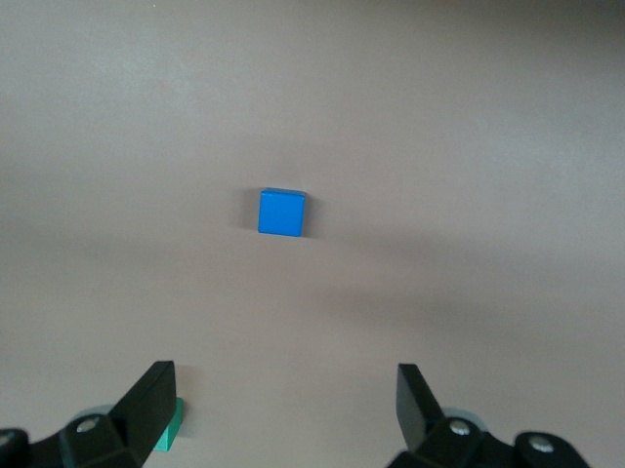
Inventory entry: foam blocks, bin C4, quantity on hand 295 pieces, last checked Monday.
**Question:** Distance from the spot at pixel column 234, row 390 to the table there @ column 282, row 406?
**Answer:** 2.9 inches

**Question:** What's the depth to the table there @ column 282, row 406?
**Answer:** 21.6 inches

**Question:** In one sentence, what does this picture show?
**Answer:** A small blue cube sits on a plain greyish-beige surface, with two black gripper fingers and a partly hidden teal object along the bottom.

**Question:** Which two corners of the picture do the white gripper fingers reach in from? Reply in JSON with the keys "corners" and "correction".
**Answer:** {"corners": ["bottom left", "bottom right"], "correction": "The gripper fingers are black, not white."}

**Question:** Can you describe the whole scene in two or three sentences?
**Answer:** A plain greyish-beige surface fills the view, with a small blue cube sitting alone a little above the centre and soft shadows on either side of it. Two black gripper fingers with silver screws reach in from the bottom corners. Part of a teal object shows beside the left finger.

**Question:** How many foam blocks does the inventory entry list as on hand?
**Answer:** 295 pieces

